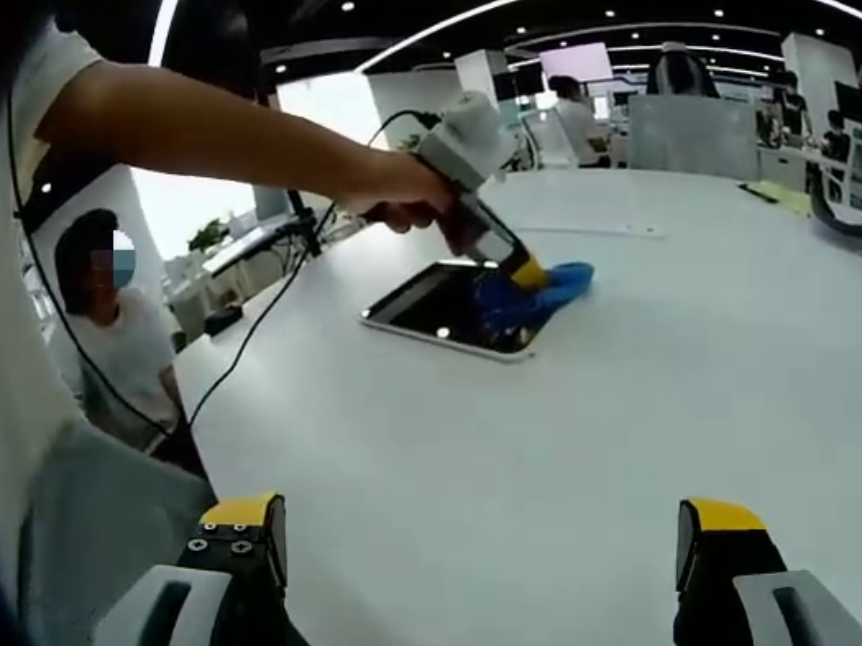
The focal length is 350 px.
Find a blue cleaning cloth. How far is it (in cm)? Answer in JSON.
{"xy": [508, 306], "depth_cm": 33.5}
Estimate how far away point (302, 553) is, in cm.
17.4
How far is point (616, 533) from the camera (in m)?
0.148
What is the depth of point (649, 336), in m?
0.265
